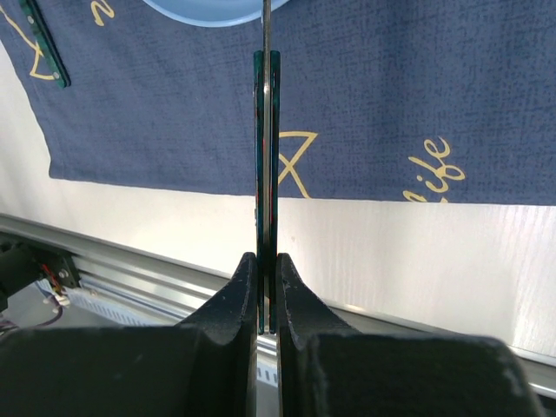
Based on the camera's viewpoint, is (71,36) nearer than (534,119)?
No

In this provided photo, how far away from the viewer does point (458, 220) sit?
0.22 m

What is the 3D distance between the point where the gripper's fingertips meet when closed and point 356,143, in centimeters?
11.3

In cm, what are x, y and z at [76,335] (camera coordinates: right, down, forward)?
(-2.0, 1.2, 3.3)

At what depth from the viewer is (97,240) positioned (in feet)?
1.45

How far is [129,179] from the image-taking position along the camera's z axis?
338mm

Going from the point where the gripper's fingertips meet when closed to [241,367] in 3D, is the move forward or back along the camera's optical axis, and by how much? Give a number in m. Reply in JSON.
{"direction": "back", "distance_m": 0.099}

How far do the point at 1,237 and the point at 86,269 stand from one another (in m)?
0.19

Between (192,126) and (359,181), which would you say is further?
(192,126)

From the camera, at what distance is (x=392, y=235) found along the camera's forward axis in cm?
24.5

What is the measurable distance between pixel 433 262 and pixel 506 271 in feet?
0.15

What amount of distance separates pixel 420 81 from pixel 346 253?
13.7cm

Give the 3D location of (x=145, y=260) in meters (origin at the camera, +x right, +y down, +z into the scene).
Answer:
(-0.161, 0.059, 0.412)

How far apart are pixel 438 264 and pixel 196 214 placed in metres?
0.21

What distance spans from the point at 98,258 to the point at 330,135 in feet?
1.25

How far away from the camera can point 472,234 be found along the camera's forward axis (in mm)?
219

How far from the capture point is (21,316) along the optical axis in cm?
73.3

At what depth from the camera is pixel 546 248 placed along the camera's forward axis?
0.663 ft

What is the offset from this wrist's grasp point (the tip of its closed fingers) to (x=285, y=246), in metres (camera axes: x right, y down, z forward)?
(0.010, 0.010, 0.148)

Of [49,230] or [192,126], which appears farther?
[49,230]

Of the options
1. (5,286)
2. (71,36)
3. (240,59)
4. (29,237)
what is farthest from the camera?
(29,237)

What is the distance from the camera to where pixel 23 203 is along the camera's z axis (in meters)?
0.49

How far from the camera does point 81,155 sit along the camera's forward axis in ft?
1.18

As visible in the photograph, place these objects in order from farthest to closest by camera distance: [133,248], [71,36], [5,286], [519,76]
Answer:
1. [5,286]
2. [133,248]
3. [71,36]
4. [519,76]

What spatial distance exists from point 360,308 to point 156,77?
256 mm

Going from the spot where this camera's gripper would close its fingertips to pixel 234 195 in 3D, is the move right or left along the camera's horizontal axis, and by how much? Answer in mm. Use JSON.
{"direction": "left", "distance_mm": 33}

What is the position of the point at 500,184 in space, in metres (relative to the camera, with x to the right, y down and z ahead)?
(0.129, -0.015, 0.195)
